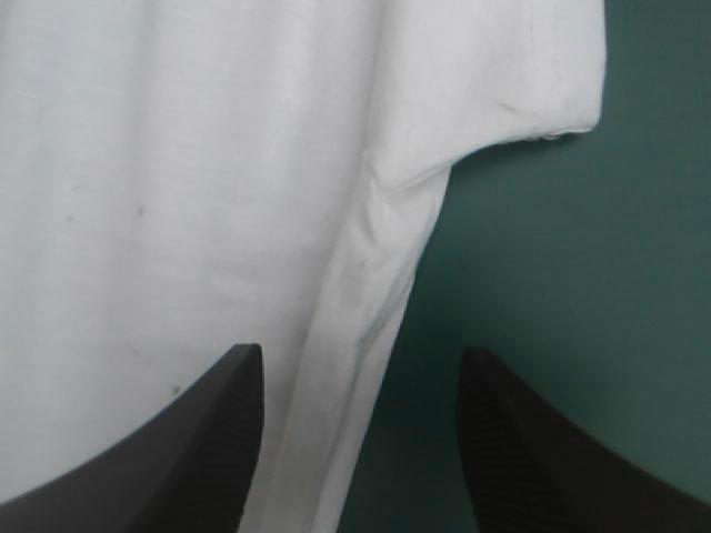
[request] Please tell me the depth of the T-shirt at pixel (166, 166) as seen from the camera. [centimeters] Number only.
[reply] 18.2
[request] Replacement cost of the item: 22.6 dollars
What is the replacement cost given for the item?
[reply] 22.6 dollars
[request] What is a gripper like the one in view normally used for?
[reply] Grasping and holding things
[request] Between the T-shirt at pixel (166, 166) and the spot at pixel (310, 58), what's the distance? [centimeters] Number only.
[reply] 5.9
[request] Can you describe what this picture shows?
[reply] Two black gripper fingers are reaching toward the folded edge of a white cloth garment lying on a dark green surface.
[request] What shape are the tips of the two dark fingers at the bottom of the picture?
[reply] They are narrow with rounded tips.
